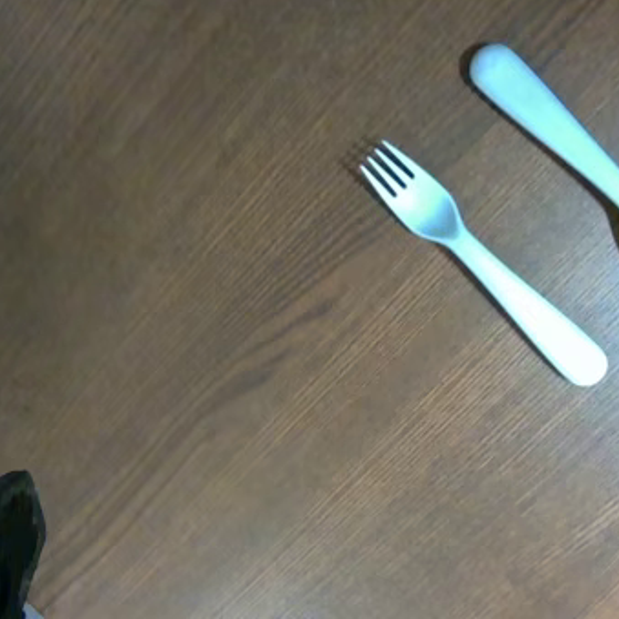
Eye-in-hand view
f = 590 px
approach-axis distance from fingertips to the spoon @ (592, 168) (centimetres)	21
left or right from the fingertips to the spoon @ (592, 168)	right
